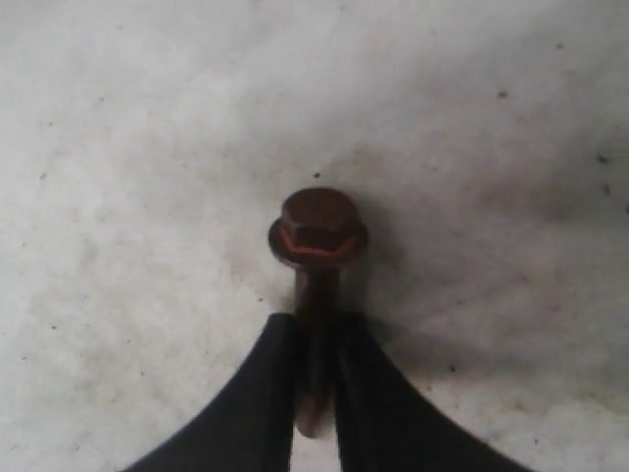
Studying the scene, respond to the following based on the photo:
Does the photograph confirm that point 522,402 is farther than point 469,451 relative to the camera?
Yes

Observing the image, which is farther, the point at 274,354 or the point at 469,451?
the point at 274,354

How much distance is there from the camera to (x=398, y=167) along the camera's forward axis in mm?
92

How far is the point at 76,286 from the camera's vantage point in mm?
143

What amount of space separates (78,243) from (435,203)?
0.322ft

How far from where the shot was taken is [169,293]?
131 millimetres

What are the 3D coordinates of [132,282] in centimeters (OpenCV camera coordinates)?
(-5.1, 1.9, 13.4)

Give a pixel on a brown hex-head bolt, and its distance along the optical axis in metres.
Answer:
(316, 231), 0.091 metres

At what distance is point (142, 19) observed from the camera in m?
0.096

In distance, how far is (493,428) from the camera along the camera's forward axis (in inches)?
4.48

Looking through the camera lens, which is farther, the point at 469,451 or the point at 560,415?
the point at 560,415

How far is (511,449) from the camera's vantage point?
0.377ft

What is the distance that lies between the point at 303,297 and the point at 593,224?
0.057m

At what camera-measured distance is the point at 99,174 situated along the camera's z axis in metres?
0.119

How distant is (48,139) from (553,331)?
0.123 m

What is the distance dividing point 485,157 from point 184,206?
0.068m

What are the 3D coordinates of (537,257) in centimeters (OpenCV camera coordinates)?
(4.2, 0.8, 9.1)

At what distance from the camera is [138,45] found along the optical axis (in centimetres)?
9.9
